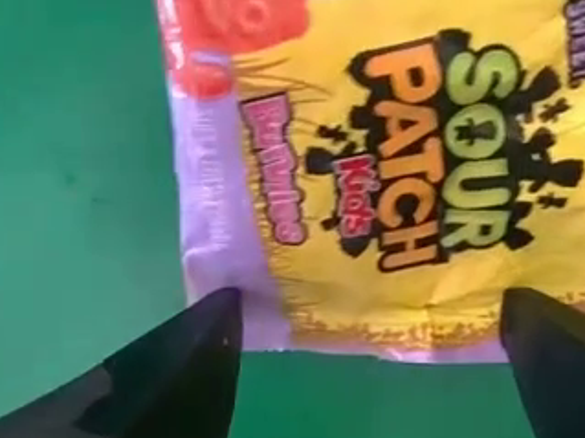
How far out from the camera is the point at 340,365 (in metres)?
0.12

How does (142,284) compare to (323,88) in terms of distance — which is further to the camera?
(142,284)

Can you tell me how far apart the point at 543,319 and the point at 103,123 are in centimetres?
8.4

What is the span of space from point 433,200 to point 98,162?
2.55 inches

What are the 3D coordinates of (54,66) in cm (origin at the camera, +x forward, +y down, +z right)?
(11.0, -2.8, -4.3)

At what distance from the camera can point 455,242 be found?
9.2 cm

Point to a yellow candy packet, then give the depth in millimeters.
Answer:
[420, 118], 83 millimeters

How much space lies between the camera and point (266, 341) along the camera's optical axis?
10.5 cm

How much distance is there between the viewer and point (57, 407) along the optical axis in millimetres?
65

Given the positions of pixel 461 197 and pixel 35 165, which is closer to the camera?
pixel 461 197

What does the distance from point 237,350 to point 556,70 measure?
0.214 ft

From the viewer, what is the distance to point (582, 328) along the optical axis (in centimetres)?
8.4

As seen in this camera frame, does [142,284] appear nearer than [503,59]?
No

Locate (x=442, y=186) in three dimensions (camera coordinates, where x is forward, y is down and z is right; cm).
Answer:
(8.7, -0.5, 2.3)

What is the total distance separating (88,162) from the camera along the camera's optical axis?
0.380ft

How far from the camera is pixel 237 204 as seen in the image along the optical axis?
0.09m

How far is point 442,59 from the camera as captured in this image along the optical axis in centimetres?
7.9

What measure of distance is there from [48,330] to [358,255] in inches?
3.11
